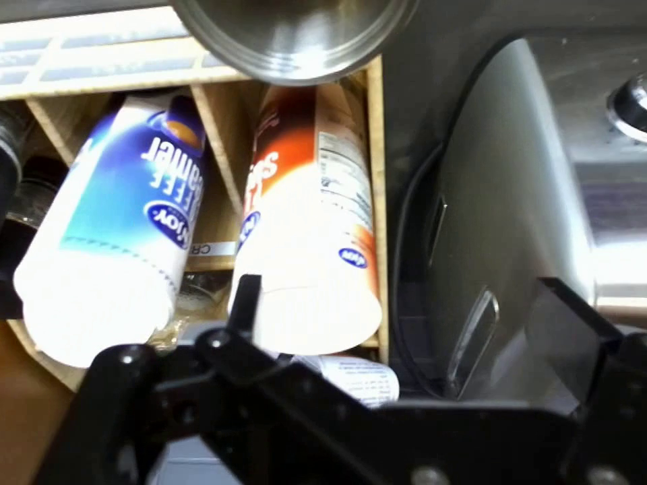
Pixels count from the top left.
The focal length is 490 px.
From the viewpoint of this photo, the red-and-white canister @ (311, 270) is 22.3 cm away.
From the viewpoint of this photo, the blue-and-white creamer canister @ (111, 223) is 23.3 cm away.
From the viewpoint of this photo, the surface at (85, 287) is 22.9 cm away.
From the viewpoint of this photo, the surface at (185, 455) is 44.7 cm away.
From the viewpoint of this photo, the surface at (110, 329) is 23.8 cm away.
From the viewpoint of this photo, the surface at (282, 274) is 22.4 cm away.
